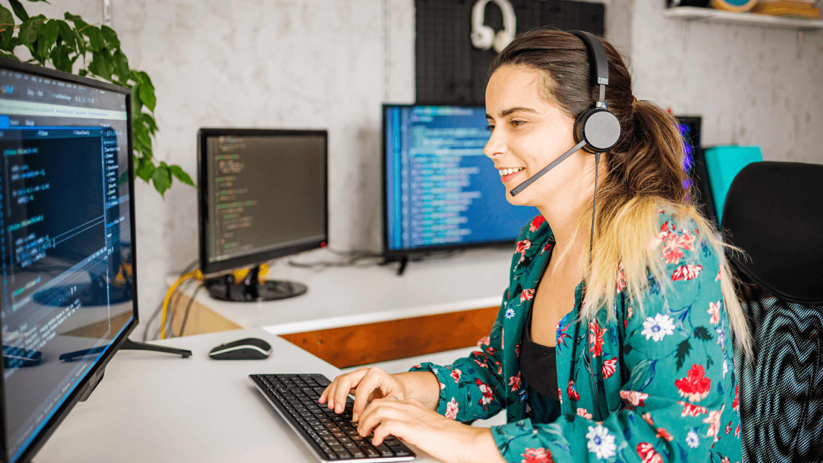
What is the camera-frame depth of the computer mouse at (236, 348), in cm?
114.3
